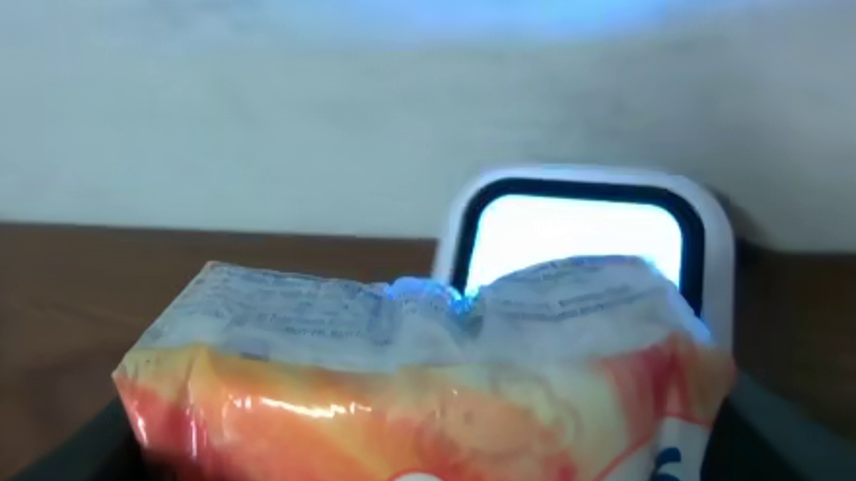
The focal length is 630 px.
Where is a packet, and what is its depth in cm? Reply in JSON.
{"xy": [321, 388], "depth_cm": 6.4}
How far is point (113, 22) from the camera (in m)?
0.255
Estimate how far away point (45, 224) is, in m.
0.413
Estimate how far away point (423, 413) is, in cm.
6.2
